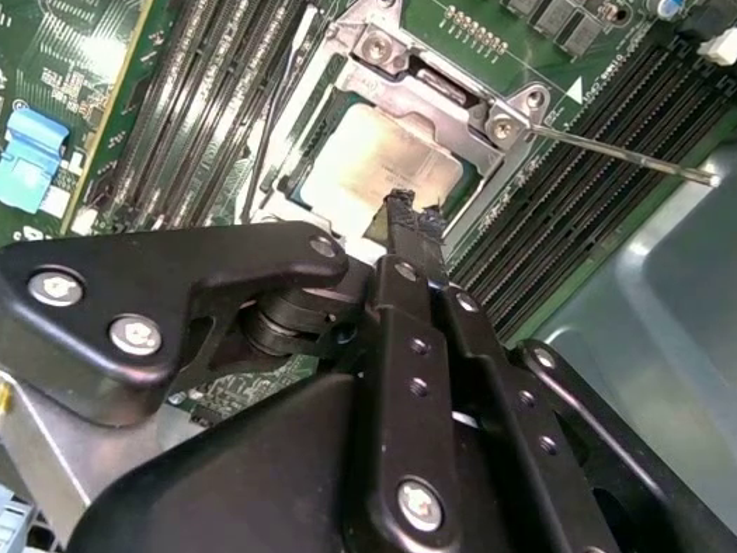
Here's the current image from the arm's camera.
Prompt: how far away is pixel x=652, y=200 from the camera in this shot
Round it.
Response: Approximately 19 cm

Prompt: What's the range from the camera to the thin locking lever at x=612, y=153? Round it.
Response: Approximately 18 cm

Prompt: Depth of the cpu at x=374, y=156 from the viewer? Round it.
Response: Approximately 18 cm

Prompt: Estimate the camera's range to pixel x=580, y=449. Round it.
Response: Approximately 11 cm

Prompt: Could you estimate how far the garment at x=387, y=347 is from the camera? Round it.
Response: I can't see the garment here.

